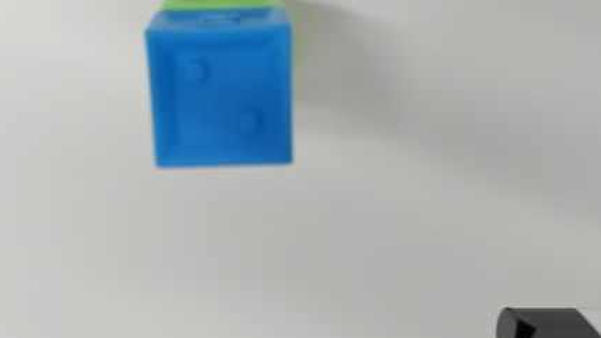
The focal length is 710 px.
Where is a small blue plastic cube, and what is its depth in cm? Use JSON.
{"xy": [220, 63], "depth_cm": 26.0}
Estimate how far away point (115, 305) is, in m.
0.405
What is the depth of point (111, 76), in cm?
36.8
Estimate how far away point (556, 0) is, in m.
0.355
